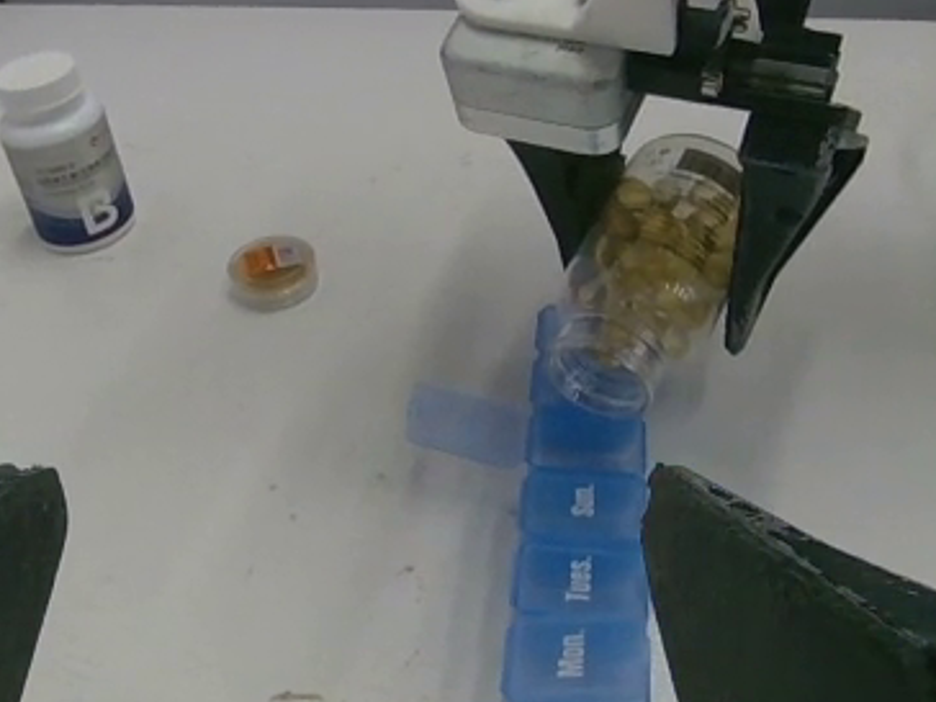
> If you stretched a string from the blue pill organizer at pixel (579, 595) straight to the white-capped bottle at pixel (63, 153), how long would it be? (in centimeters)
About 31.0 centimeters.
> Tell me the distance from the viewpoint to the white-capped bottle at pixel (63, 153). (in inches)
About 18.3 inches.
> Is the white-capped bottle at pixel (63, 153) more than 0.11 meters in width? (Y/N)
N.
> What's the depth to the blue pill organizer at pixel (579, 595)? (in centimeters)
About 29.2 centimeters.
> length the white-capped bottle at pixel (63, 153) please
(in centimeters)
About 9.4 centimeters.
